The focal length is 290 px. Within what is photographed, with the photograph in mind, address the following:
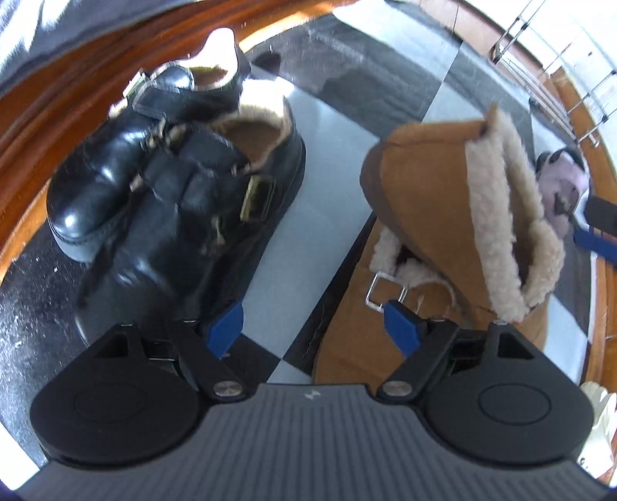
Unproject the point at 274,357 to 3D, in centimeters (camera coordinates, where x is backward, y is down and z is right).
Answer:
(-22.5, 9.8, -3.2)

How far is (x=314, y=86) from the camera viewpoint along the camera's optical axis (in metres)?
0.349

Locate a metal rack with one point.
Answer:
(540, 66)

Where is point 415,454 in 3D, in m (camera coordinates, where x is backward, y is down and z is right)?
(-0.040, 0.040, 0.019)

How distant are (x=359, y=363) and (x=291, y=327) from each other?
0.226ft

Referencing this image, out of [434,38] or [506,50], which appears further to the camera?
[506,50]

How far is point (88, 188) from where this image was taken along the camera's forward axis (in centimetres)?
16.8

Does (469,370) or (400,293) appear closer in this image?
(469,370)

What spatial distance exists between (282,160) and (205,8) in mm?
286

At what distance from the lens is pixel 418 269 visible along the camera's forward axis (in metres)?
0.192

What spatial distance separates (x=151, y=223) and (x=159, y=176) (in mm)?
28

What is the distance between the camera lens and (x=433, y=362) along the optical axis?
7.0 cm

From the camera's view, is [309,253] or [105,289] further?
[309,253]

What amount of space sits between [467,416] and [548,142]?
2.845 feet

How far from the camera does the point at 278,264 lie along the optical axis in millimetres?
255

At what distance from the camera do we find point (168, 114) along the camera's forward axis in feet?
0.571

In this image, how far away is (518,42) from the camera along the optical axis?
0.984 meters

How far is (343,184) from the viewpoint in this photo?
1.000ft
